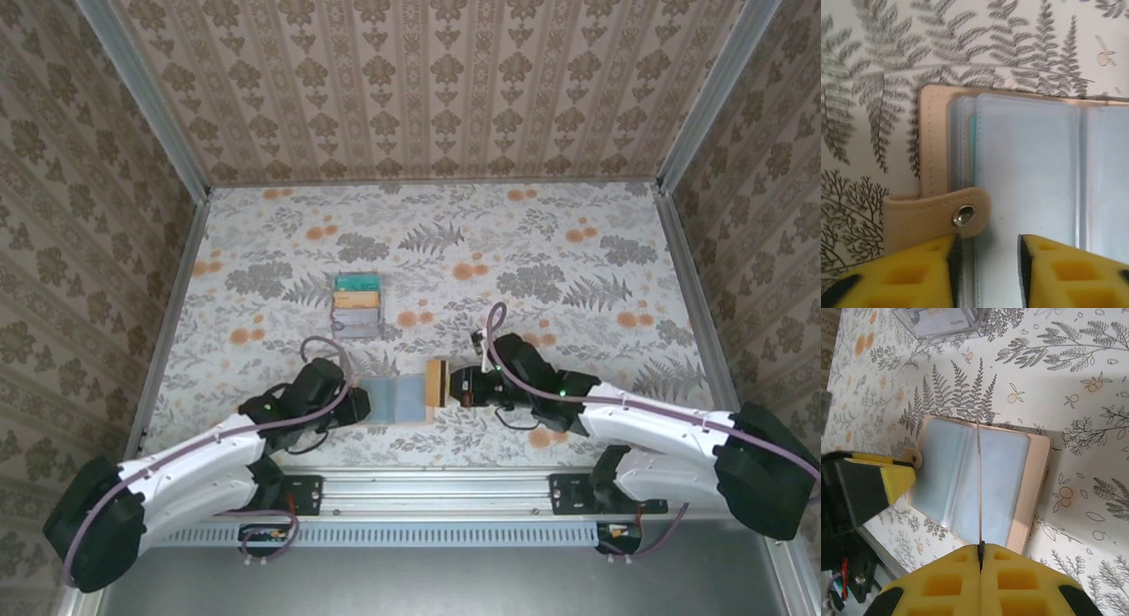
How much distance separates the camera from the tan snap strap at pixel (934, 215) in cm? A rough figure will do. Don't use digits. Nine centimetres
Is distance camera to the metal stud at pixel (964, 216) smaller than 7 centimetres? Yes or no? No
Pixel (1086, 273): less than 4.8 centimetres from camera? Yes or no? No
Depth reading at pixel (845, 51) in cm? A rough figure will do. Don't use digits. Nine centimetres
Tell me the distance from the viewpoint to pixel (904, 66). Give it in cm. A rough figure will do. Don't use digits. Ten centimetres
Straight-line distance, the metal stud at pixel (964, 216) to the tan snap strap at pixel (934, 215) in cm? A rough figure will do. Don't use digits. One centimetre
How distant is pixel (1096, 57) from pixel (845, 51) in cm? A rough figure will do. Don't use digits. Thirteen centimetres
